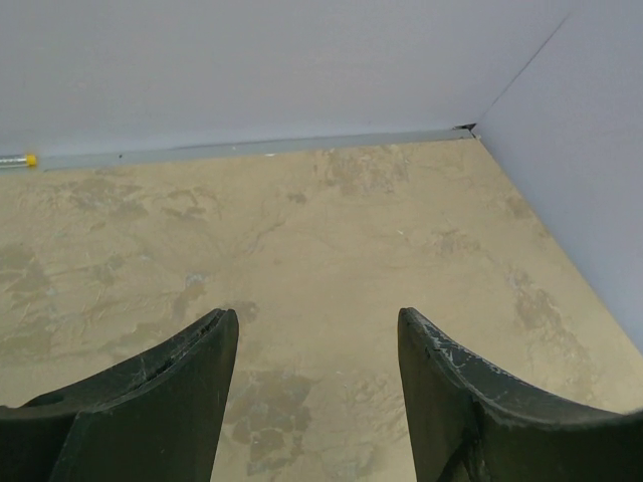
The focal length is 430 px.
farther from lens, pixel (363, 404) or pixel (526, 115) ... pixel (526, 115)
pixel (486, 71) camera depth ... 0.66 meters
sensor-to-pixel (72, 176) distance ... 0.41 meters
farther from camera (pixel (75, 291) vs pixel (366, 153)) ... pixel (366, 153)
